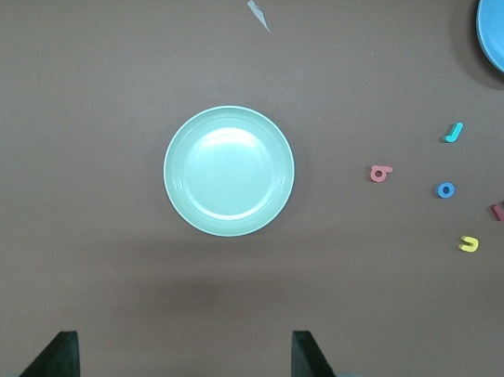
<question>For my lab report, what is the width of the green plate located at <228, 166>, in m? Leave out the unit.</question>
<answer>0.197</answer>
